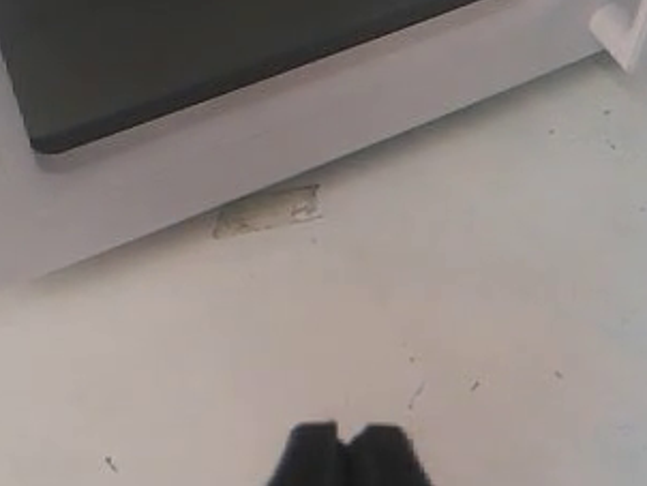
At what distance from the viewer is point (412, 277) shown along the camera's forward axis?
1.524 feet

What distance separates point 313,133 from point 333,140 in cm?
1.4

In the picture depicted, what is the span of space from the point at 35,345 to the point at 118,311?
0.036 m

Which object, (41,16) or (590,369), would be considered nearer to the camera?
(41,16)

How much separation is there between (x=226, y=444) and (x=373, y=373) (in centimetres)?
6.7

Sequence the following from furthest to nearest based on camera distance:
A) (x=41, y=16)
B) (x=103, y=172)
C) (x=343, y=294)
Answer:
(x=343, y=294) > (x=103, y=172) > (x=41, y=16)

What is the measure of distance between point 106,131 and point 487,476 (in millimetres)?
194

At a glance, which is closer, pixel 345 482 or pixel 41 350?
pixel 345 482

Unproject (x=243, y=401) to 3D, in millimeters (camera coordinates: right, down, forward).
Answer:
(-32, 64, 425)

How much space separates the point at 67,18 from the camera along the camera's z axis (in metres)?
0.334

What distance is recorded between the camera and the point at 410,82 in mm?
453

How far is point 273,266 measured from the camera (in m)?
0.466

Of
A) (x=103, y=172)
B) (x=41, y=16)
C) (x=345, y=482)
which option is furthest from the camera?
(x=103, y=172)

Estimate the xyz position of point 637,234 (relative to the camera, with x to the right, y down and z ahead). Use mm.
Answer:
(144, -4, 483)

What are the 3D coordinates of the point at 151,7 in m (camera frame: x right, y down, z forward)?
(-0.057, -0.078, 0.348)

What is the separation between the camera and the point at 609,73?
21.58 inches

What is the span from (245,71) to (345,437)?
14.8 cm

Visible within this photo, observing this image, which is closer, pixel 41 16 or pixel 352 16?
pixel 41 16

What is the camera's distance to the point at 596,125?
1.723 feet

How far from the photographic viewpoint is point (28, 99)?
35.2 centimetres

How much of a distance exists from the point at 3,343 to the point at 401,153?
0.203m

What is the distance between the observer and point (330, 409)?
0.424 meters

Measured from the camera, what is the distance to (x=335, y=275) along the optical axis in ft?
1.523
